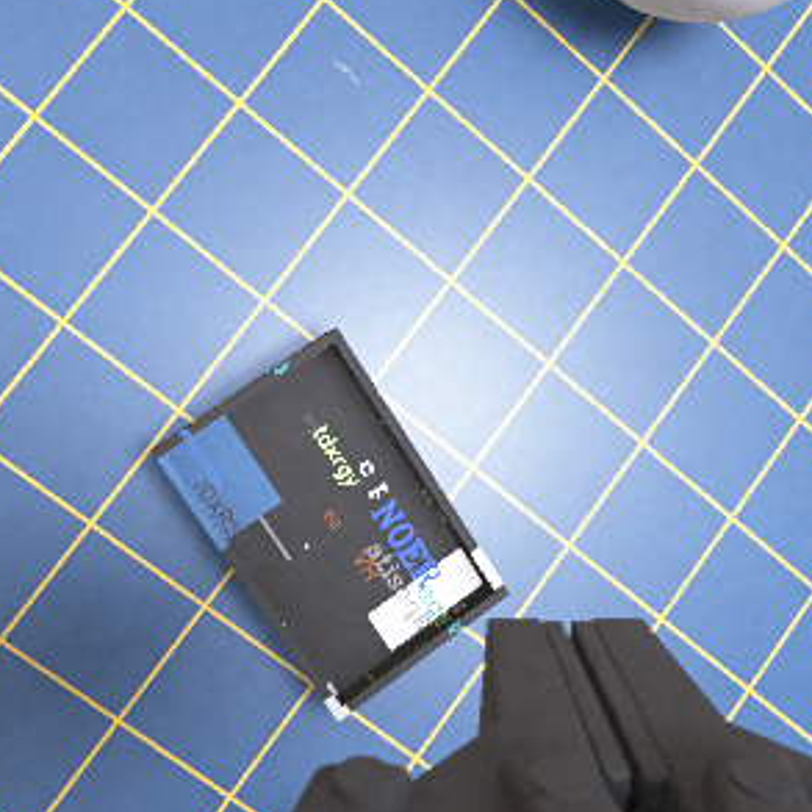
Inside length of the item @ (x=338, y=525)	0.072 m
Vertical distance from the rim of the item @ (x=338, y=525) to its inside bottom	0.008 m
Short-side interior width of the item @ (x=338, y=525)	0.046 m
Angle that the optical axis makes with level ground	74 deg
